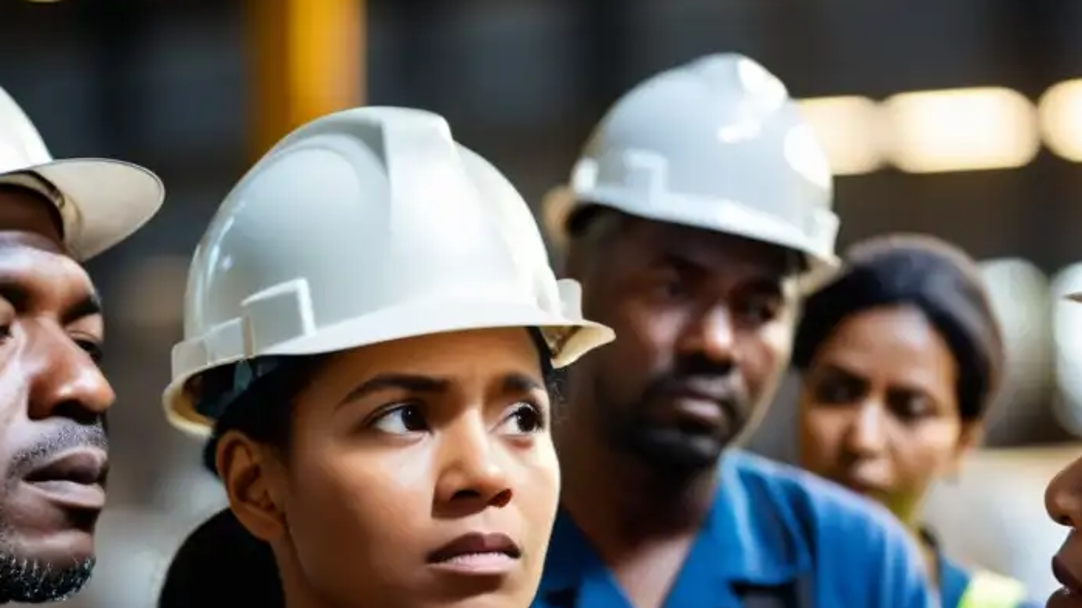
For point (511, 497) and point (632, 406), which is farther from the camera?
That would be point (632, 406).
Measure the straight-line distance from the white hard hat seen at (366, 254) to the hard hat brim seen at (404, 328).
~0.06 metres
quick q: the hard hat brim seen at (404, 328) under 0.7 metres from the cam?
No
In this picture, how far from the camera is the white hard hat seen at (366, 254)?
Approximately 1.57 metres.
the depth at point (437, 412)?
Estimated at 1.56 metres.
